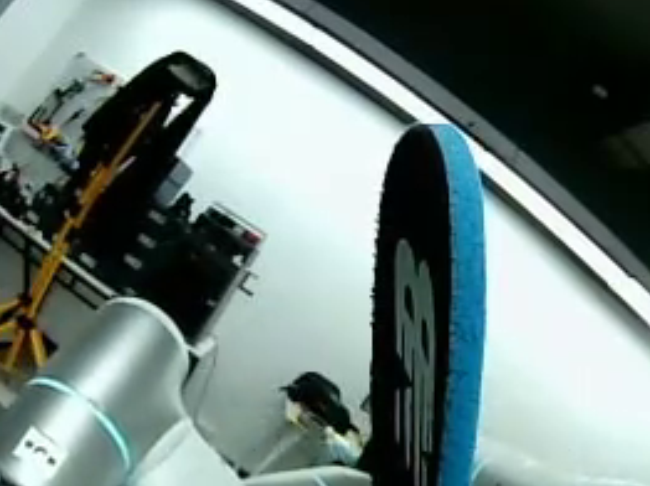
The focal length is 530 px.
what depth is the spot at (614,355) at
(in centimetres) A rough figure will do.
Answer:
About 327 centimeters
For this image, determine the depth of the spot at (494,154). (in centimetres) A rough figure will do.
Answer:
About 294 centimeters
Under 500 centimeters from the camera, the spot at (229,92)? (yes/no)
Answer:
Yes
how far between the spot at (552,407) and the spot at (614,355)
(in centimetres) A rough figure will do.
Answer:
About 63 centimeters
